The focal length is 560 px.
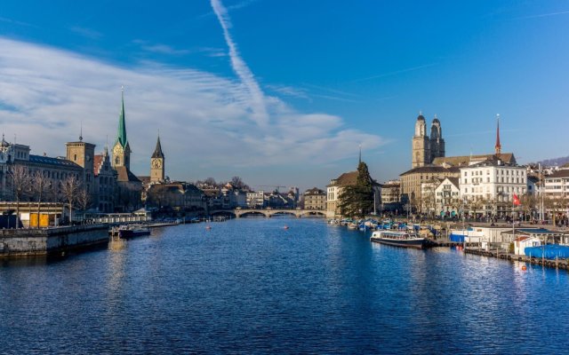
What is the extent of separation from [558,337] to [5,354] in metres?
25.9

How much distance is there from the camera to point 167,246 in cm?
7619

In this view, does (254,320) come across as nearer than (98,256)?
Yes

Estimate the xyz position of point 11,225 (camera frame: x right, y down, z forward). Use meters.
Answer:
(-33.22, 5.89, 67.81)

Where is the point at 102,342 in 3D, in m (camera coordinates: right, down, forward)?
(-8.68, 7.88, 26.66)

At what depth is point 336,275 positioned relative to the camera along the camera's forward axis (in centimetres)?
4725

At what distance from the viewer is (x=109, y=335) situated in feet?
90.8

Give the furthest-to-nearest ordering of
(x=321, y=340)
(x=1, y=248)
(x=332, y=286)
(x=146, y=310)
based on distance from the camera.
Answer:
(x=1, y=248)
(x=332, y=286)
(x=146, y=310)
(x=321, y=340)

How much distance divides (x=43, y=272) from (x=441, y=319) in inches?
1293

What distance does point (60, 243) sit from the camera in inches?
2454

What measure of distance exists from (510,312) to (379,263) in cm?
2410

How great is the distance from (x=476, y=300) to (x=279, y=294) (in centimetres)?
1296

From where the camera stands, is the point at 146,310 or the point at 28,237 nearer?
the point at 146,310

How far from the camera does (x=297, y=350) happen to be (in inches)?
1002

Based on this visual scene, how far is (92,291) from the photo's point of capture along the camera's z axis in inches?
1531

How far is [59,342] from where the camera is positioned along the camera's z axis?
86.9ft

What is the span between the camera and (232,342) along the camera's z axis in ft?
87.7

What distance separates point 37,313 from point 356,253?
41302 mm

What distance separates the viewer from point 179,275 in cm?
4697

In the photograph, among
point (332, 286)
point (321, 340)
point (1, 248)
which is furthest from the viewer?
point (1, 248)

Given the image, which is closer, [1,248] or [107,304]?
[107,304]

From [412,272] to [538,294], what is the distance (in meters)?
12.5

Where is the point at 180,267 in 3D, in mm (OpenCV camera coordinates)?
(-9733, 8479, 52438)
